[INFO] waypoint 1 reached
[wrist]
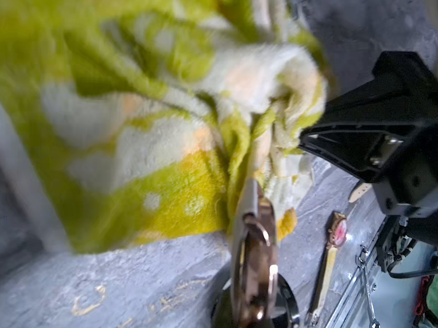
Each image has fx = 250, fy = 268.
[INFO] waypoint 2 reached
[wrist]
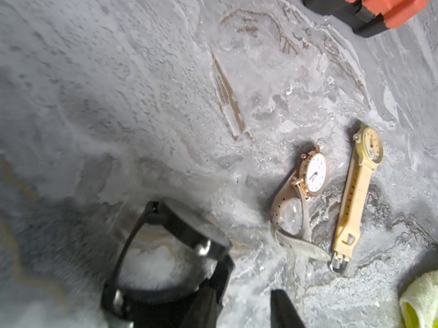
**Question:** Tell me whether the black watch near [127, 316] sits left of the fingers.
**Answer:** yes

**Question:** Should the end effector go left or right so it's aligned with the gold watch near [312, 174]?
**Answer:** right

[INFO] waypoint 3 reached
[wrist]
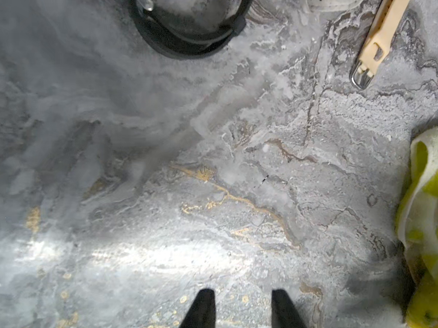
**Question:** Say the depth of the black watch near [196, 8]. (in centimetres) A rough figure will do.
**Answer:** about 13 cm

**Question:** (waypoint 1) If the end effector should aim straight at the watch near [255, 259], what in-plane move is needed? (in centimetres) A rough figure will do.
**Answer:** 0 cm right and 3 cm up

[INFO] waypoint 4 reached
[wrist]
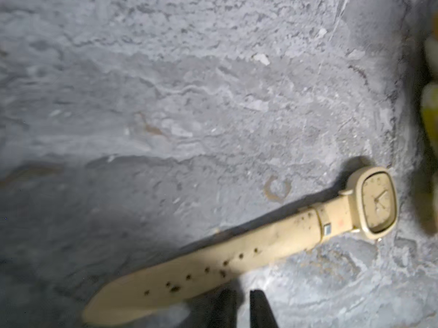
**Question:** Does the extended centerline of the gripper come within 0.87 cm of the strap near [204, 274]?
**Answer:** no

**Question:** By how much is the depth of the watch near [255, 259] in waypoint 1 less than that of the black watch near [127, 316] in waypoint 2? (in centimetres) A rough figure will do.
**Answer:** 3 cm

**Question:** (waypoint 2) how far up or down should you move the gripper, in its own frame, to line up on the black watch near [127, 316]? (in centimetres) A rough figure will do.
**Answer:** 1 cm down

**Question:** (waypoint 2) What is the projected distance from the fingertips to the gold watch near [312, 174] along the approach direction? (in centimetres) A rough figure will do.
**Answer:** about 9 cm

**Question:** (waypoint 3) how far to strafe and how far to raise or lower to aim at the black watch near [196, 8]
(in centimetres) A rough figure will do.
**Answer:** 3 cm left and 10 cm up

